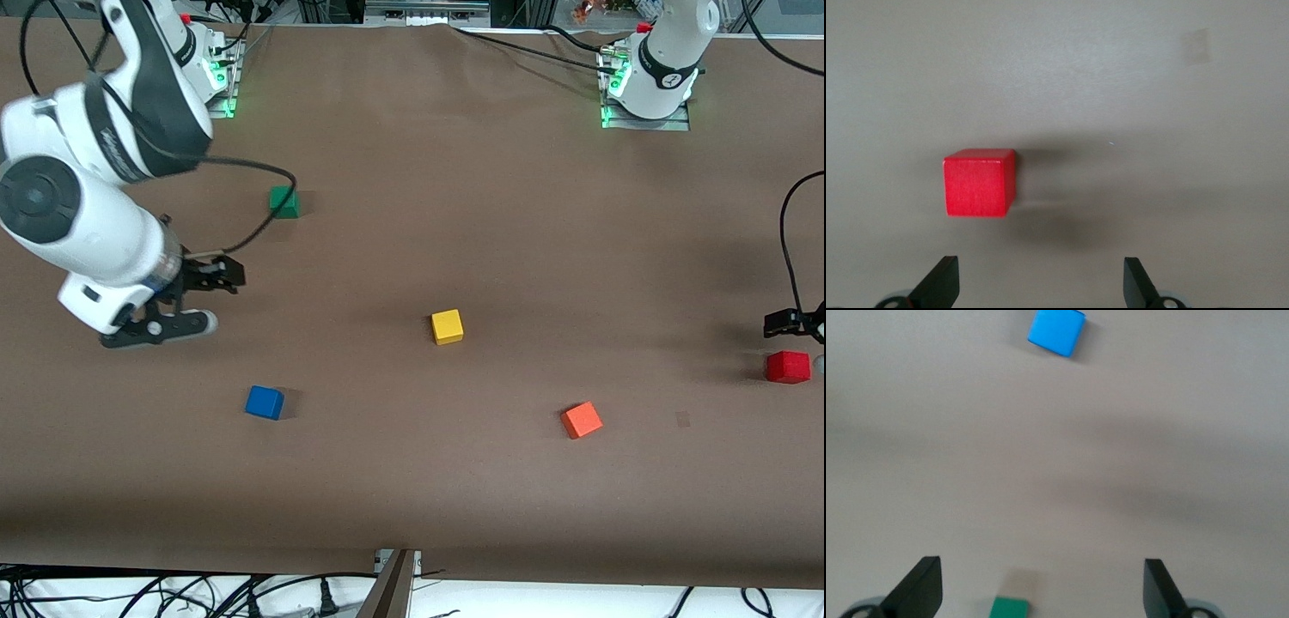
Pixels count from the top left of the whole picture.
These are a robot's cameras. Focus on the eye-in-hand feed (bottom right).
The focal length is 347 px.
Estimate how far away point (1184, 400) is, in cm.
43.4
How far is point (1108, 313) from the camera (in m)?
0.41
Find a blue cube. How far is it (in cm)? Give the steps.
Position in the image: (1057, 325)
Edge pixels: (1034, 318), (1080, 337)
Apparent size = sqrt((1080 - 1034)^2 + (337 - 318)^2) = 50 px
Actual size ≈ 5.3 cm
Distance = focal length * actual size / apparent size = 347 * 5.3 / 50 = 36.8 cm
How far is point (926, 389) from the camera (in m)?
0.44
